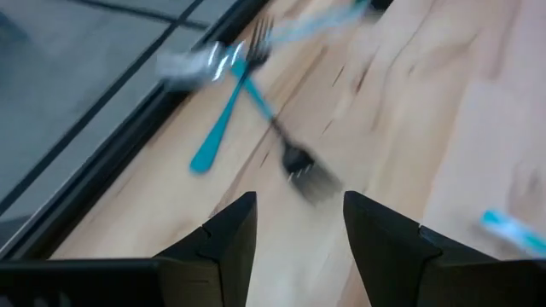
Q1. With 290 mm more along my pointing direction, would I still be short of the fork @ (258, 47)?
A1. no

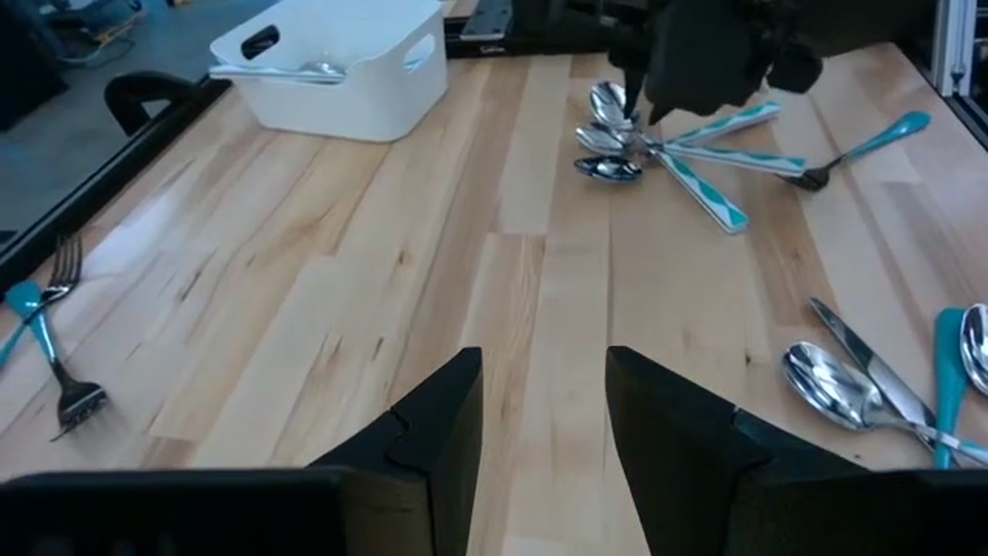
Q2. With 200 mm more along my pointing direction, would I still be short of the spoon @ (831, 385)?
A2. no

